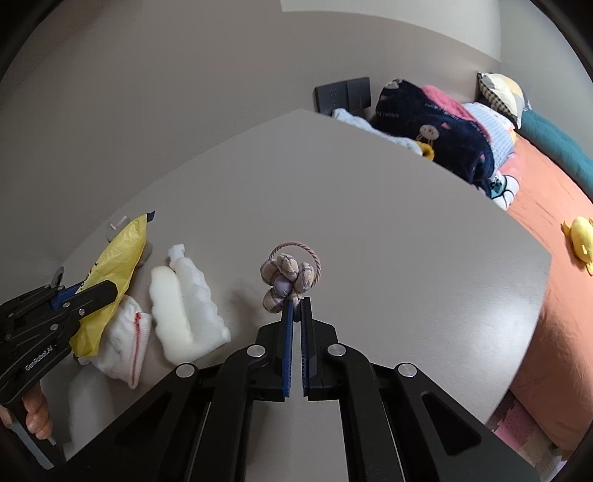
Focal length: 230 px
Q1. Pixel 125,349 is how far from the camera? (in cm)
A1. About 15.0 cm.

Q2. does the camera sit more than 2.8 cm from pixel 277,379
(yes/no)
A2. Yes

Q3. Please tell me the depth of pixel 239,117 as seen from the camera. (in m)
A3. I'd estimate 0.351 m.

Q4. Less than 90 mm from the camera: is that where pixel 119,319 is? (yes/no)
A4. No

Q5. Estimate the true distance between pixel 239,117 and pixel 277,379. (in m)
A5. My estimate is 0.411 m.

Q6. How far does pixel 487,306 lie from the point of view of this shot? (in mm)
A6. It's 137 mm away.

